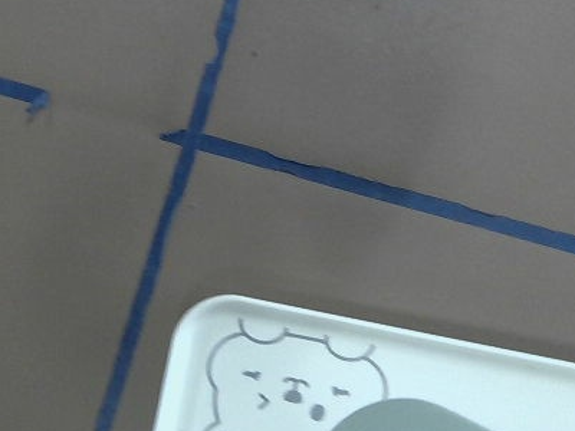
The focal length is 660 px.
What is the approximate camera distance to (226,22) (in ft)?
1.270

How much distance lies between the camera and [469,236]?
1.260 ft

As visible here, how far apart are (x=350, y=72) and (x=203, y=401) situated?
20.8 centimetres

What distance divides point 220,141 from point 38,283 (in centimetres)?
13.6

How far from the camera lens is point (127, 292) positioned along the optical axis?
38.4 cm

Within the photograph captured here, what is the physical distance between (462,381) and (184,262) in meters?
0.172

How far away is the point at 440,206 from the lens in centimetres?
38.4

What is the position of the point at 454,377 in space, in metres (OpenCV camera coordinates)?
(0.095, 0.092, 0.381)

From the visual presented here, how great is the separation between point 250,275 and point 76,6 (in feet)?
0.617

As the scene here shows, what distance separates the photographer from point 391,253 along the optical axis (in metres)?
0.384

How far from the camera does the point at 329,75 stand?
386mm

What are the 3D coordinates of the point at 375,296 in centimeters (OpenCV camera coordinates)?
(5.1, 4.7, 38.3)

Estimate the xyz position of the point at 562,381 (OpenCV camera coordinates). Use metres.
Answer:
(0.155, 0.094, 0.380)

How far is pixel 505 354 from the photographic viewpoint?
1.230 ft

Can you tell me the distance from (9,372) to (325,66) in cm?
25.8

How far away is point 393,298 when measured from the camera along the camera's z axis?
38.3 centimetres

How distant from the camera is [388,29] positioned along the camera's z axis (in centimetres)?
38.7

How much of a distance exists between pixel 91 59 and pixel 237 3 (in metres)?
0.092
